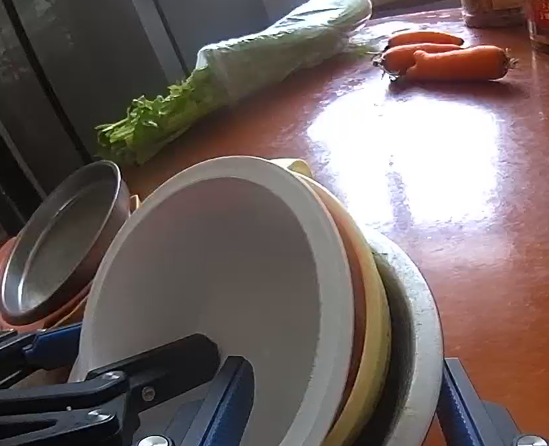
What's the distance from my viewpoint to the spot at (24, 411)? Measure in cm. 9.6 cm
What's the distance from my viewpoint to the spot at (223, 222)? Measure in cm. 13.7 cm
What's the distance from my viewpoint to the spot at (188, 272)? Measure in cm. 14.8 cm
What's the distance from my viewpoint to the spot at (298, 439)? Measure in cm. 7.6 cm
What's the distance from my viewpoint to the spot at (20, 118)? Measure in cm. 129.0 cm
What's the distance from my viewpoint to the spot at (107, 17)? Measure in cm. 88.0 cm
How far back from the lens is the spot at (240, 334)? Measure in cm. 14.0 cm
